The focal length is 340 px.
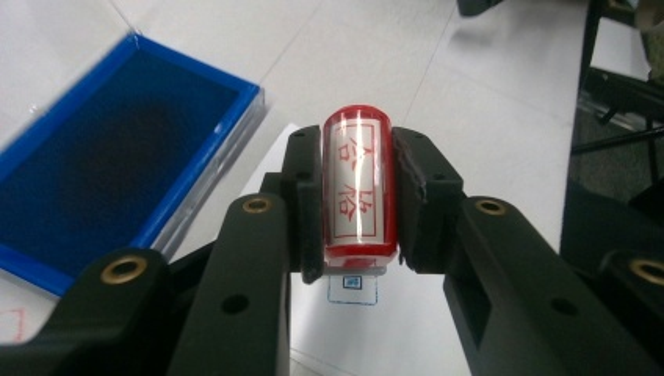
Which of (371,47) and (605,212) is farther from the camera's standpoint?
(605,212)

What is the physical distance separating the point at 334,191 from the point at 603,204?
1.154 feet

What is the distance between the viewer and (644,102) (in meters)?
0.69

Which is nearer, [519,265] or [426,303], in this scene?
[519,265]

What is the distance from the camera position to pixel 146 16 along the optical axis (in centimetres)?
22.3

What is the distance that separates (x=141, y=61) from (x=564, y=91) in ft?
0.94

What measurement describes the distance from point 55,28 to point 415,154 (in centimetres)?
24.1

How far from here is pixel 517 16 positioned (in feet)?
0.93

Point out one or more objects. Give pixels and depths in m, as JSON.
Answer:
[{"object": "red stamp", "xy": [357, 188], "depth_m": 0.101}]

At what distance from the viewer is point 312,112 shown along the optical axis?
0.21 metres

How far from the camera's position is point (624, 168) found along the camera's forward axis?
1122 mm

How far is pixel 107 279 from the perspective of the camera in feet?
0.19

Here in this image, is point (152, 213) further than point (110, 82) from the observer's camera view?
No

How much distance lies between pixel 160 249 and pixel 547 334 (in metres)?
0.15

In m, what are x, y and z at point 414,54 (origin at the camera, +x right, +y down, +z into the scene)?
(0.060, -0.096, 0.244)

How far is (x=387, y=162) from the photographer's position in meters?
0.11

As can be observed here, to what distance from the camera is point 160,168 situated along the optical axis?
163mm

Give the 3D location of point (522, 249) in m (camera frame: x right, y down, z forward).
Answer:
(0.037, 0.012, 0.065)
